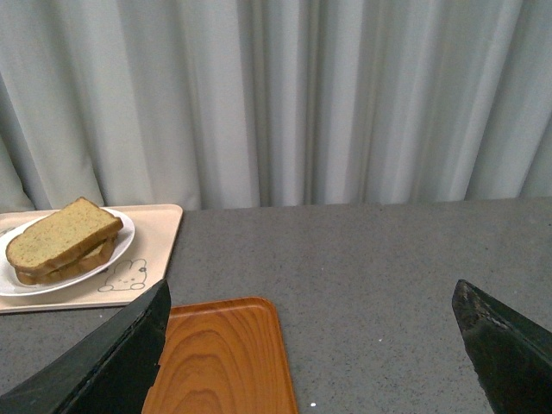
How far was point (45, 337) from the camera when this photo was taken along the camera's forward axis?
437mm

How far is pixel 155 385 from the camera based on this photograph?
14.72 inches

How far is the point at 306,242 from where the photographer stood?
610 millimetres

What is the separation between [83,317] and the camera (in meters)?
0.464

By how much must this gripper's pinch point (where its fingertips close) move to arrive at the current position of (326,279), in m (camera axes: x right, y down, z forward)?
(0.068, 0.082, 0.420)

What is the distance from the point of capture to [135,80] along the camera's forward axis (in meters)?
0.563

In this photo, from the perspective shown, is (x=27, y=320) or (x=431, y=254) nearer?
(x=27, y=320)

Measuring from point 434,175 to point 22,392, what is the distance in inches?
31.00

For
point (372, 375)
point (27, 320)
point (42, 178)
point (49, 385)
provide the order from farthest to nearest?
point (42, 178) → point (27, 320) → point (372, 375) → point (49, 385)

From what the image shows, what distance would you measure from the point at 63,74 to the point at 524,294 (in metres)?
0.798

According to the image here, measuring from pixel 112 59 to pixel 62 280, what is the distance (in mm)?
353

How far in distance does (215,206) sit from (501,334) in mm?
677

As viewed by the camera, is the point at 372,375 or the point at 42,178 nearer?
the point at 372,375

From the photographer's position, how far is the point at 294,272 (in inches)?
21.16

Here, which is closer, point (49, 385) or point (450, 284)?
point (49, 385)

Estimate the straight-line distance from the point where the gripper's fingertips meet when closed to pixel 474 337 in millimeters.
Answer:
47

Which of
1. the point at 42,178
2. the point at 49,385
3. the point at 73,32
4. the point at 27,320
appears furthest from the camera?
the point at 42,178

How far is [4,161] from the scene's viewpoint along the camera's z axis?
624 mm

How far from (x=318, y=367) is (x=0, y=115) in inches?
26.26

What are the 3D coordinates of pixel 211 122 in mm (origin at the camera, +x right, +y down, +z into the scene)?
(-119, -164, 633)

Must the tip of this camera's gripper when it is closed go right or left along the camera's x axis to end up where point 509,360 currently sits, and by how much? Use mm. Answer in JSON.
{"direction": "right", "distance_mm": 46}

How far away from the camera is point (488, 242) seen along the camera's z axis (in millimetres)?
599

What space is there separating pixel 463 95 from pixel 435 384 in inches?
20.65

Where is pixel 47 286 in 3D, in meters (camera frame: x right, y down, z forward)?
(-0.337, 0.112, 0.501)

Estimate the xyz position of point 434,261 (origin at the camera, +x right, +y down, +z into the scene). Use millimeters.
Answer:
(256, 82, 555)

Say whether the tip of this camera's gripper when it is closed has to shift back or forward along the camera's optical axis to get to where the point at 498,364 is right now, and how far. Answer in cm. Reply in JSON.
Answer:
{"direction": "back", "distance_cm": 1.9}

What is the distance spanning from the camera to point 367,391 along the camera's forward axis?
368 millimetres
